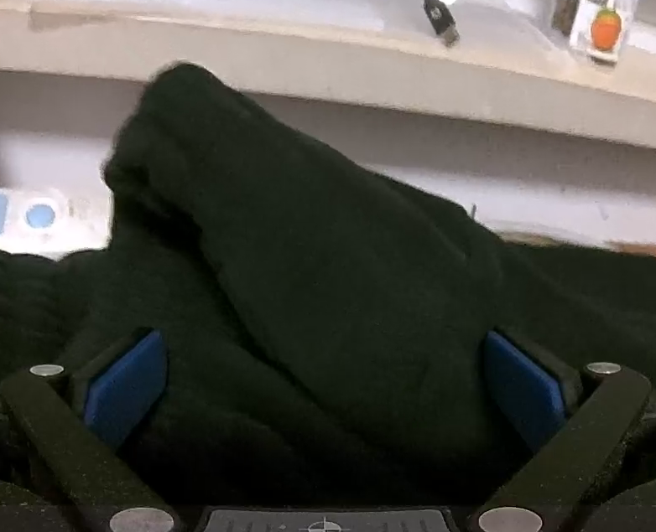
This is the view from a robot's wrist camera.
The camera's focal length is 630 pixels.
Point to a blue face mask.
This image doesn't seem to have a blue face mask in it.
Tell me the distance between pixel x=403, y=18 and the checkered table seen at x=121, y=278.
I can't see the checkered table here.
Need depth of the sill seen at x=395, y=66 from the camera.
Roughly 24.5 cm from the viewpoint.
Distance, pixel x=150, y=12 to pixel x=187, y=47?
About 2.0 cm, straight-line.
